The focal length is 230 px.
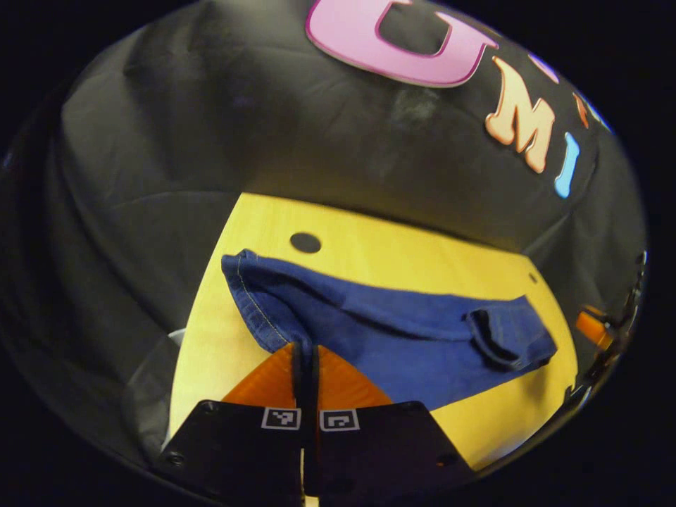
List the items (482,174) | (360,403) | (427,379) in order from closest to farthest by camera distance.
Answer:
(360,403) → (427,379) → (482,174)

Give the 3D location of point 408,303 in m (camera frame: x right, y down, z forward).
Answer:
(0.086, 0.066, 0.255)

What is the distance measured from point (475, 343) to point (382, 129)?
1.096 ft

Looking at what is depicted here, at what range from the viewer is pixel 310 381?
92 millimetres

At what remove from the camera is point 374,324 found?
217 millimetres

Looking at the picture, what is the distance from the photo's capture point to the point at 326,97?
20.1cm

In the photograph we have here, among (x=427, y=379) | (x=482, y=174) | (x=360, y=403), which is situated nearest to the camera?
(x=360, y=403)

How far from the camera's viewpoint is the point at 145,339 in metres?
0.409

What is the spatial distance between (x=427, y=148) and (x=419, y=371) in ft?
1.016

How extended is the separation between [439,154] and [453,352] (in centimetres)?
29.6

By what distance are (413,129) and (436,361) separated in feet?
1.035

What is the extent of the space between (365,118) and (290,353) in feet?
0.926

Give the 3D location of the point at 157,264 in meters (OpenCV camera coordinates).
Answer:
(-0.389, 0.025, 0.373)

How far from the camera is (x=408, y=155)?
0.277 metres

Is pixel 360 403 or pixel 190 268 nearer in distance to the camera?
pixel 360 403

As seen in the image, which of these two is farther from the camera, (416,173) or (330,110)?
(416,173)

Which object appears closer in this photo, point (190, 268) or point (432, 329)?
point (432, 329)

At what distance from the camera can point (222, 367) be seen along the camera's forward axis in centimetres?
14.7

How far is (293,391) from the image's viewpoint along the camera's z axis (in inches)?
3.14

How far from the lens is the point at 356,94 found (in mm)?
200

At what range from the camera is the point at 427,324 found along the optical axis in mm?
237

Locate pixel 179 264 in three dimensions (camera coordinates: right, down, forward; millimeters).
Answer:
(-336, 25, 396)

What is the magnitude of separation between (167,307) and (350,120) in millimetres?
646
